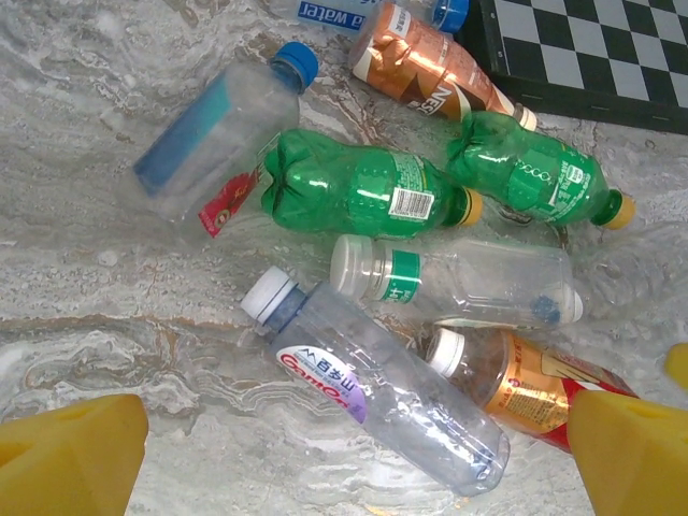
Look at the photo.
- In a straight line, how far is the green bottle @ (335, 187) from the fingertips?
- Approximately 0.175 metres
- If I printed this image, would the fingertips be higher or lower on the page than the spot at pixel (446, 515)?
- Higher
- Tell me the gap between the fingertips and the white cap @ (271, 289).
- Approximately 0.153 metres
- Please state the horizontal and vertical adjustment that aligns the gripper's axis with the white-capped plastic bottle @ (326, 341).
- Left 0.015 metres, down 0.069 metres
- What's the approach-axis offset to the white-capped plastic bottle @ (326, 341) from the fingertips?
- Approximately 0.120 metres
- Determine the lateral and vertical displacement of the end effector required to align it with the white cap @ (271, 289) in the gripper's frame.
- Left 0.047 metres, down 0.047 metres
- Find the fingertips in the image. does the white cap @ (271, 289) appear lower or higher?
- Higher
